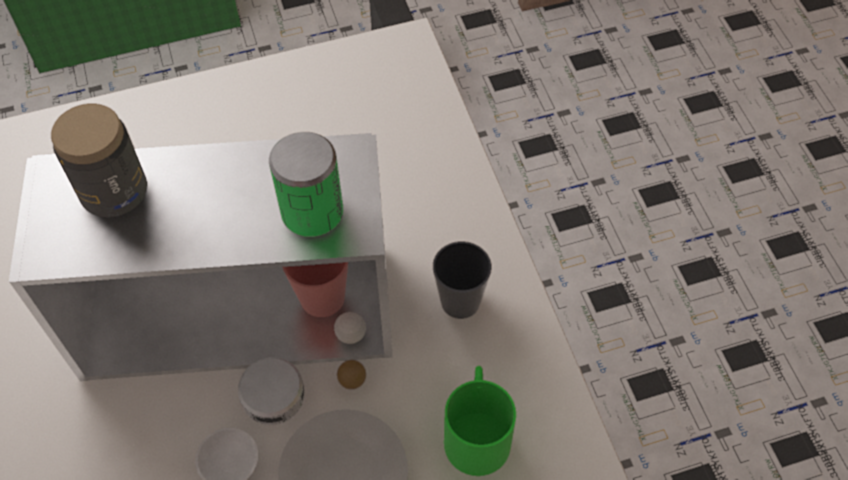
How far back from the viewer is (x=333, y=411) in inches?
53.17

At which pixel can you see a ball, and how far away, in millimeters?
(350, 327), 1374 millimeters

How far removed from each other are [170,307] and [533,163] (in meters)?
1.47

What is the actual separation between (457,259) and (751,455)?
3.951ft

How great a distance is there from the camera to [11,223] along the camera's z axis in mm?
1528

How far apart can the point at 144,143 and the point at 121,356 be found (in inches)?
14.63

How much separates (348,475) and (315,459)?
0.05 m

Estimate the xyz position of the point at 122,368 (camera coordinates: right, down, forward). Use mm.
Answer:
(-407, 174, 1390)

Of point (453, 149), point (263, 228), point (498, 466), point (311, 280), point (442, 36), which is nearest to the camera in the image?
point (263, 228)

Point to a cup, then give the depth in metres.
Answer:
(461, 274), 1.443 metres

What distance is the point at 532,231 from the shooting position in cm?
261.2

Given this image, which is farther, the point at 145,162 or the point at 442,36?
the point at 442,36

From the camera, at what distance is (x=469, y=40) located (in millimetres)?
2957

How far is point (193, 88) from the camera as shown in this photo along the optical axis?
5.453ft

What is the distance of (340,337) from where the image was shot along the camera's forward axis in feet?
4.54

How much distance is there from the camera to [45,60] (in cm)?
286.4

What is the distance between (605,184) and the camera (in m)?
2.69

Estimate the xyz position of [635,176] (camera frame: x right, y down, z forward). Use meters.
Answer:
(0.555, -0.167, 2.700)

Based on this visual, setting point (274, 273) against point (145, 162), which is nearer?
point (145, 162)
